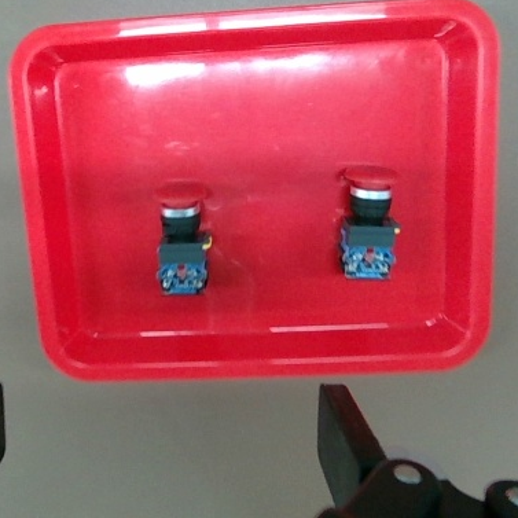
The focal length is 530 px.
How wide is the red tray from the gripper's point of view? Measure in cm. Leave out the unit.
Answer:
32.8
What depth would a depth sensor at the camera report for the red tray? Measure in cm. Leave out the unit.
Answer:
38.8
